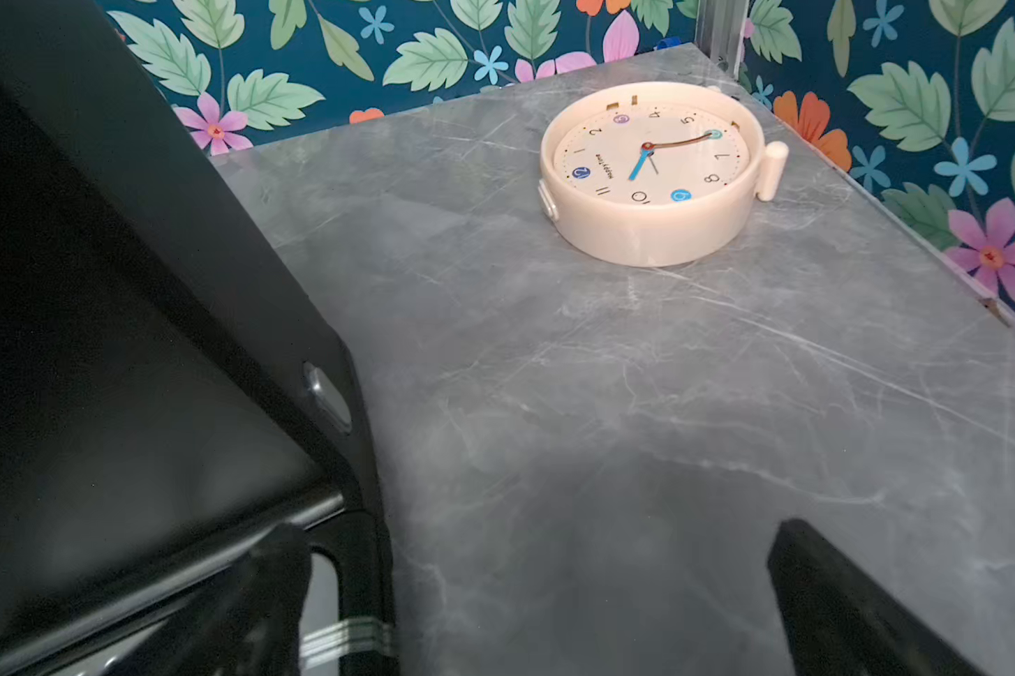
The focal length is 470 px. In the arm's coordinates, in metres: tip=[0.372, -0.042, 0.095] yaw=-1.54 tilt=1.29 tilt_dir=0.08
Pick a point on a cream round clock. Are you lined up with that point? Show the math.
Cream round clock: pixel (647, 176)
Going straight down, the gripper lands at: (567, 647)
Offset right in the image ≈ 0.058 m
Offset up in the image ≈ 0.191 m
Image right, in the arm's axes = (cos(yaw), sin(yaw)) = (cos(-1.54), sin(-1.54)) = (0.031, -1.000)
Image up, in the arm's axes = (-sin(yaw), cos(yaw)) = (1.000, 0.031)
Move = offset right × image right + offset up × image up = 0.058 × (0.031, -1.000) + 0.191 × (1.000, 0.031) = (0.193, -0.052) m
Goal = tip + move = (0.372, -0.042) + (0.193, -0.052) = (0.565, -0.094) m
Length of the move = √(0.193² + (-0.052)²) = 0.200 m
Lined up (within 0.02 m)? 0.200 ≥ 0.02, so no
